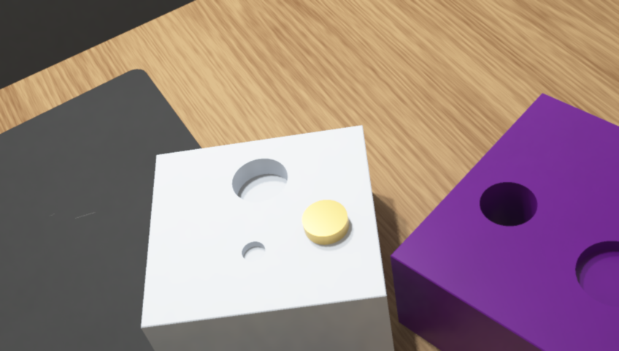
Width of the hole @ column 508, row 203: 1.1 inches
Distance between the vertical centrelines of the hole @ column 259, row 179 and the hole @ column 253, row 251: 1.9 inches
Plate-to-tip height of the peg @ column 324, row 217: 0.3 inches
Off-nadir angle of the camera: 42°
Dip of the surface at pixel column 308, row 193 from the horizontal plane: 0°
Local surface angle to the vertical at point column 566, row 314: 90°
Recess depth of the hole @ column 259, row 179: 0.5 inches
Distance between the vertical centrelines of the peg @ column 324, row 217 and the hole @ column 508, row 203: 3.7 inches
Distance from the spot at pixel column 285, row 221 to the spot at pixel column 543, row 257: 5.2 inches
